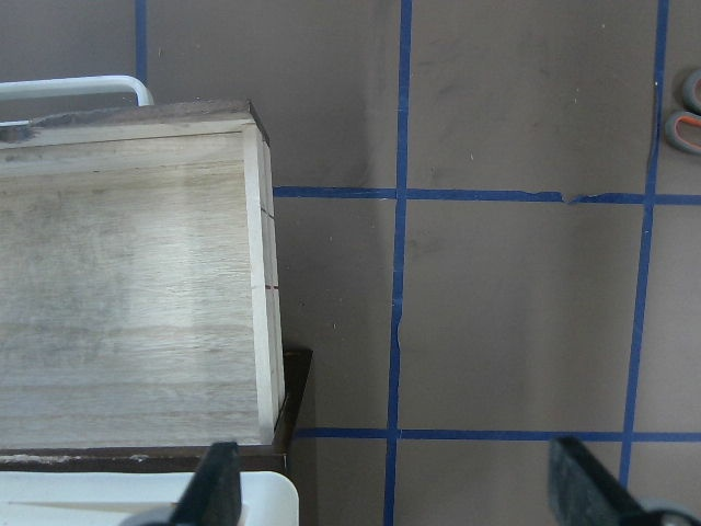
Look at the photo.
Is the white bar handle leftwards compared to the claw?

Yes.

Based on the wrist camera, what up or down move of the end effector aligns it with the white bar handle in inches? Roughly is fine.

Up 6 in.

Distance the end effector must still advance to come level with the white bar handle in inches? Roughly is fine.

8 in.

